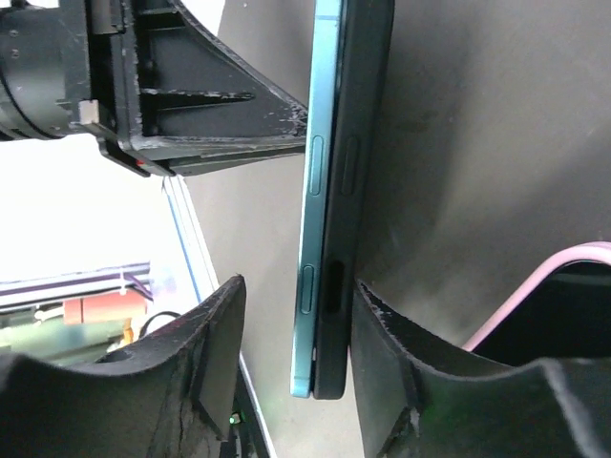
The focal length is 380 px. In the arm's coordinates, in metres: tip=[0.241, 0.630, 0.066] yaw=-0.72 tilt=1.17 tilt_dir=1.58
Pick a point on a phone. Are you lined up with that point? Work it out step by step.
Phone: at (317, 199)
Going straight down, the gripper lands at: (371, 271)
Gap right in the image ≈ 0.024 m, after correcting for the viewing angle (in raw pixels, the point is left of the landing spot)
Gap up in the image ≈ 0.035 m
Image right, in the arm's axes = (cos(yaw), sin(yaw)) = (cos(-0.72), sin(-0.72)) = (0.752, -0.659)
Image up, in the arm's axes = (-sin(yaw), cos(yaw)) = (0.659, 0.752)
Move = gap right × image right + gap up × image up = 0.024 × (0.752, -0.659) + 0.035 × (0.659, 0.752) = (0.041, 0.011) m
Goal = tip + move = (0.241, 0.630) + (0.041, 0.011) = (0.282, 0.641) m
Length of the move = √(0.041² + 0.011²) = 0.042 m
Lined up (within 0.02 m)? 0.042 ≥ 0.02, so no
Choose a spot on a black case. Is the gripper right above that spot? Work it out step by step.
Black case: at (368, 24)
Going straight down, the gripper lands at: (371, 271)
Gap right in the image ≈ 0.040 m
Gap up in the image ≈ 0.083 m
Image right, in the arm's axes = (cos(yaw), sin(yaw)) = (cos(-0.72), sin(-0.72)) = (0.752, -0.659)
Image up, in the arm's axes = (-sin(yaw), cos(yaw)) = (0.659, 0.752)
Move = gap right × image right + gap up × image up = 0.040 × (0.752, -0.659) + 0.083 × (0.659, 0.752) = (0.085, 0.036) m
Goal = tip + move = (0.241, 0.630) + (0.085, 0.036) = (0.326, 0.666) m
Length of the move = √(0.085² + 0.036²) = 0.092 m
Lined up (within 0.02 m)? 0.092 ≥ 0.02, so no
